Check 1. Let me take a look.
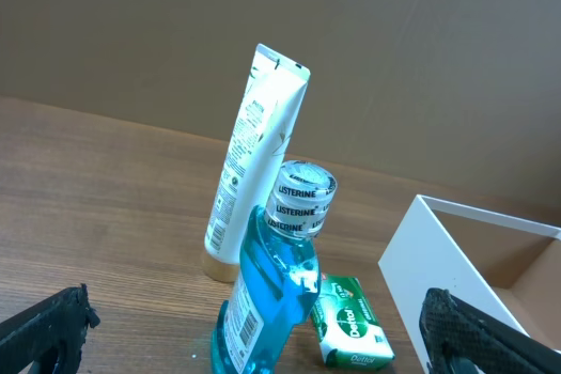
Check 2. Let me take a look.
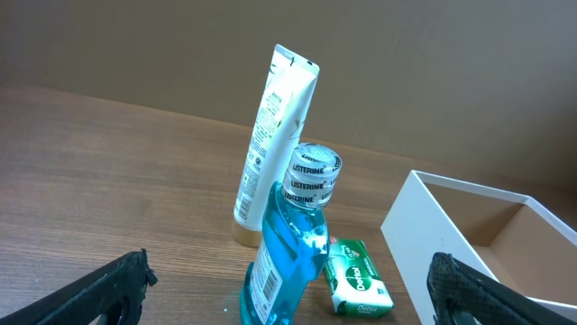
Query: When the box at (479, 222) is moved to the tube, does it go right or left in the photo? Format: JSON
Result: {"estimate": "left"}
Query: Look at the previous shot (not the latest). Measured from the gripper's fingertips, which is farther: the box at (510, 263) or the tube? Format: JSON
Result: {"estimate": "box"}
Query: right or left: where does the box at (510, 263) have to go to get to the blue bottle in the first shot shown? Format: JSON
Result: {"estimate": "left"}
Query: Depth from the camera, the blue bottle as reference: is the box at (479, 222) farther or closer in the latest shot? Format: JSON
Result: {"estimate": "farther"}
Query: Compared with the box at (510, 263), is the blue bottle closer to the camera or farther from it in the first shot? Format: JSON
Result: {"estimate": "closer"}
